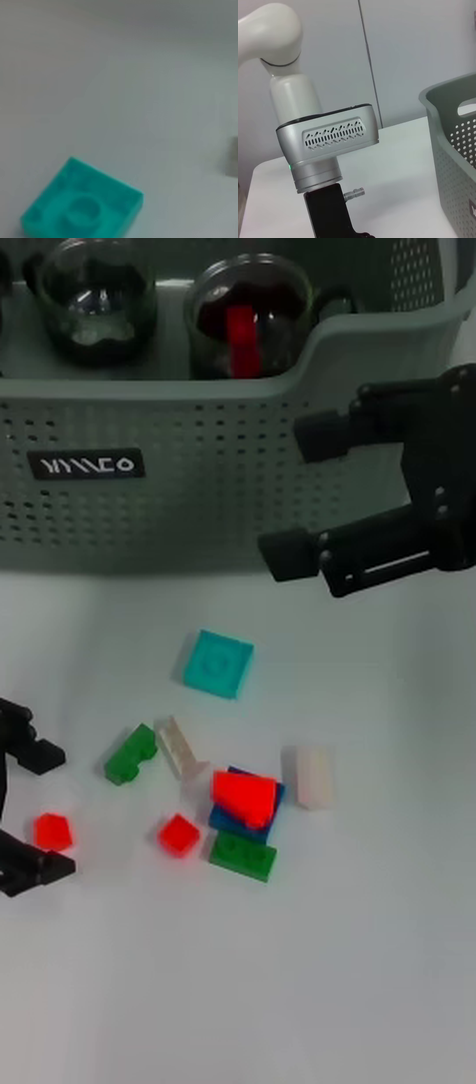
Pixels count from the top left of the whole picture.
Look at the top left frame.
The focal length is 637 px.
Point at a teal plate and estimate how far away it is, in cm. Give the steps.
Position in the image: (82, 213)
Endpoints: (43, 191), (123, 237)
Size in the image = √((123 − 43)² + (237 − 191)²) = 92 px
Physical size ≈ 3.3 cm
Distance from the camera = focal length × physical size ÷ size in the image = 637 × 3.3 ÷ 92 = 22.8 cm
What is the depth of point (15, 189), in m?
0.24
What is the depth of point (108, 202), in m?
0.23
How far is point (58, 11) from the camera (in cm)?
29.2
